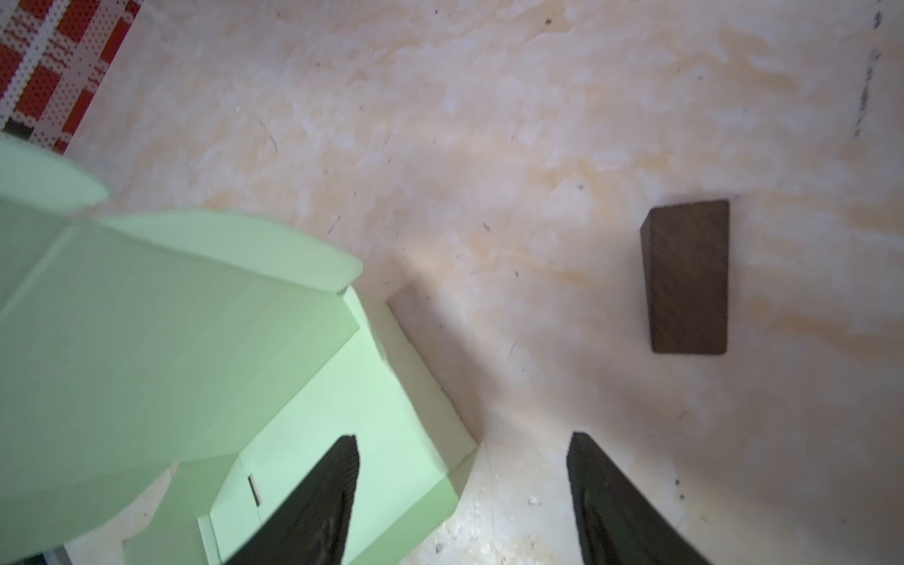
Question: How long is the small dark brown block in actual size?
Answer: 6.4 cm

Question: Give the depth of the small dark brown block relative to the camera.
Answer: 14.0 cm

